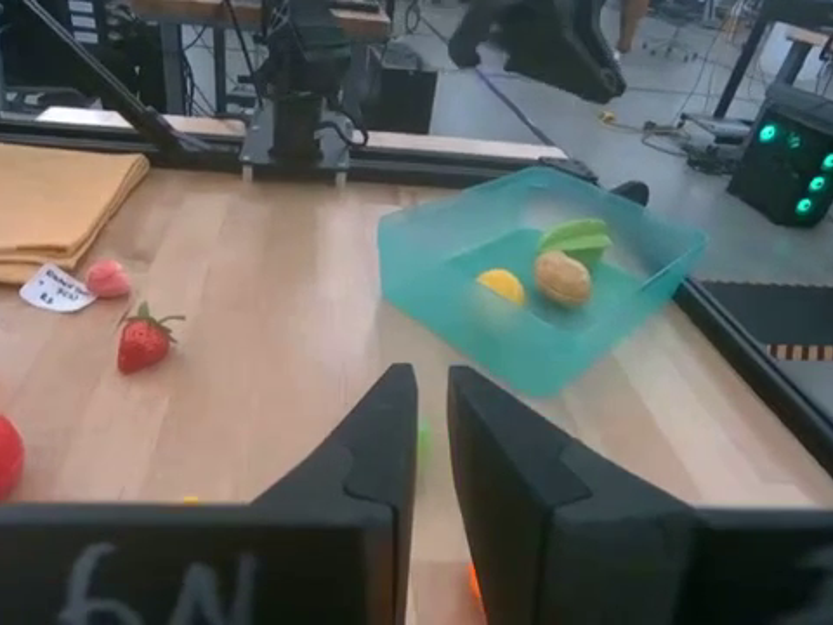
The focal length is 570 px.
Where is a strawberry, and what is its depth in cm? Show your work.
Pixel: (144, 335)
Endpoints: (122, 333), (168, 350)
Size in the image = sqrt((168 - 122)^2 + (350 - 333)^2) = 49 px
Actual size: about 3.1 cm
Distance = focal length * actual size / size in the image = 570 * 3.1 / 49 = 36.1 cm
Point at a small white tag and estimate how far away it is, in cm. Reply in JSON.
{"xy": [52, 292], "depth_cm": 42.8}
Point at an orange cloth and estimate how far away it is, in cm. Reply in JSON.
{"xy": [14, 207], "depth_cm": 50.0}
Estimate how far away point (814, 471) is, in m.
0.37
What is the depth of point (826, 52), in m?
2.91
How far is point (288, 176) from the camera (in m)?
0.67
